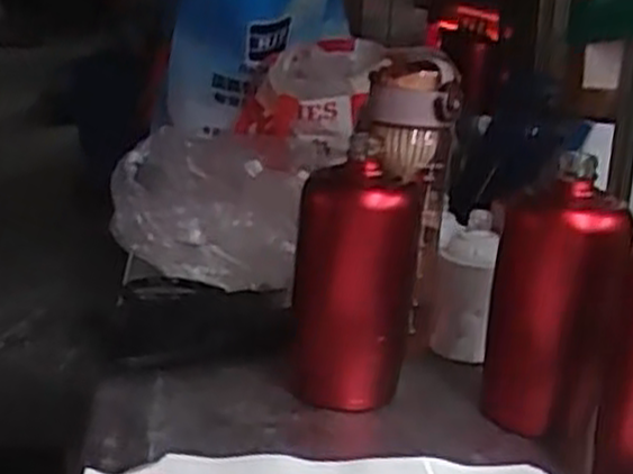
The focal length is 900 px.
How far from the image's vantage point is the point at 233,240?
848mm

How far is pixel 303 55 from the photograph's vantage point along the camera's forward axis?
3.592 feet

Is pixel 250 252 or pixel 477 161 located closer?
pixel 250 252

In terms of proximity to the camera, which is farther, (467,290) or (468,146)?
(468,146)

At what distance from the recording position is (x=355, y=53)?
120.7 centimetres

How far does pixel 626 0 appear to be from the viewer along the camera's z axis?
708mm

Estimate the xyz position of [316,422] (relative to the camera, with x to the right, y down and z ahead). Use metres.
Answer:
(0.000, 0.130, 0.633)

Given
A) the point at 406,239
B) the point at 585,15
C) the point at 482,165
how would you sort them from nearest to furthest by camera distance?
the point at 406,239 → the point at 585,15 → the point at 482,165

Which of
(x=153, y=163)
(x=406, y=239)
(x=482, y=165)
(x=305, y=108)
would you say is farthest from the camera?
(x=482, y=165)

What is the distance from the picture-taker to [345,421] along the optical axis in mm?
636

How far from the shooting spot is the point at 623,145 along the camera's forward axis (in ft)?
2.309

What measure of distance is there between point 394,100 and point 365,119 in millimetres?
26

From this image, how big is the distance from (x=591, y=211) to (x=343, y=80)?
1.972 ft

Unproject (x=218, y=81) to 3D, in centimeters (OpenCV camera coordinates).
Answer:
(-13.1, -20.8, 120.2)

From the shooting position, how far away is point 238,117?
119.2 centimetres

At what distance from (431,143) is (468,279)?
11.4 cm

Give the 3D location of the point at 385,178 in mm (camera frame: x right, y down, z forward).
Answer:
(45, -39, 595)

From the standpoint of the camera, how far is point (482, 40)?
5.930 ft

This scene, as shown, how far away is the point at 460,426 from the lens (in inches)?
25.47

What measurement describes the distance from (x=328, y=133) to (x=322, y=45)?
21.3 cm

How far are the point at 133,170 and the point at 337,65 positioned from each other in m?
0.461

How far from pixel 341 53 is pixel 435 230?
1.672ft

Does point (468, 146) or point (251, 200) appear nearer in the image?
point (251, 200)
